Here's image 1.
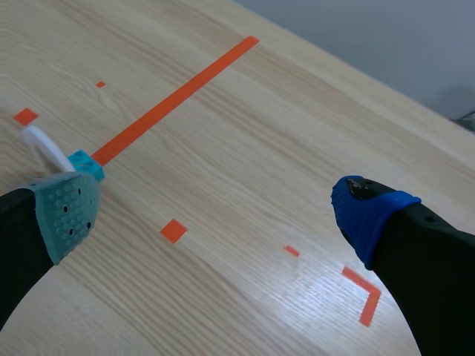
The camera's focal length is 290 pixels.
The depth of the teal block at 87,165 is 29 cm.
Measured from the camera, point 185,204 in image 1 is 30 cm away.
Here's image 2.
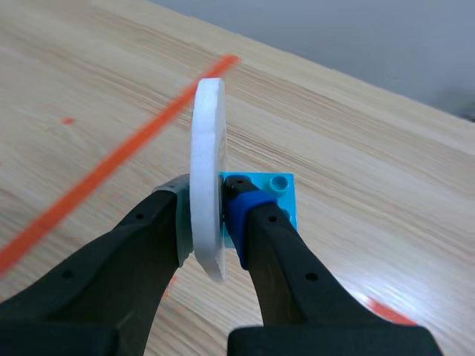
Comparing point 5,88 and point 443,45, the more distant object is point 443,45.
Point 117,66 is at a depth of 39 cm.
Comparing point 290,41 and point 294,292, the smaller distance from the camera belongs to point 294,292.
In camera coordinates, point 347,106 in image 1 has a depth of 42 cm.
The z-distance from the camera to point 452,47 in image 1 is 108 cm.
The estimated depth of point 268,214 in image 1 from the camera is 31 cm.
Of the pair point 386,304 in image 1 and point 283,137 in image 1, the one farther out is point 283,137 in image 1.
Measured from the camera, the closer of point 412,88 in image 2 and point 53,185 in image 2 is point 53,185 in image 2.
